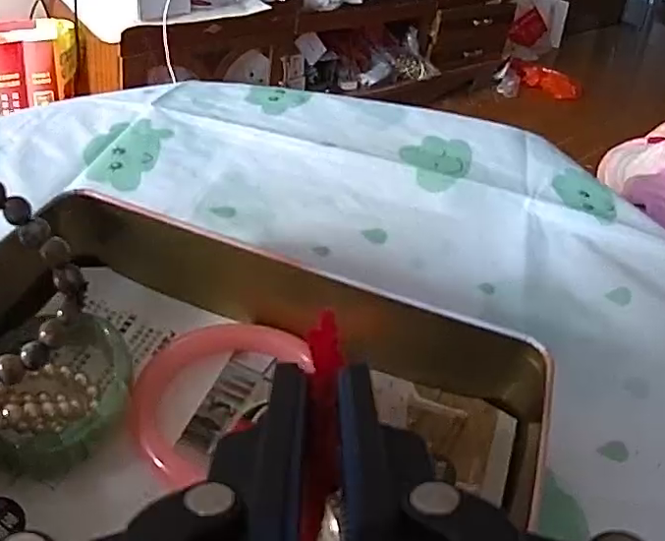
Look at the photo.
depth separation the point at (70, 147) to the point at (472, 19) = 146 cm
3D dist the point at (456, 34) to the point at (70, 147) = 168 cm
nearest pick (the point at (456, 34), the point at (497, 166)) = the point at (497, 166)
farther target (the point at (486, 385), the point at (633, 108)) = the point at (633, 108)
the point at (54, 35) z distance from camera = 116 cm
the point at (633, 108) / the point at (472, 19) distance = 98 cm
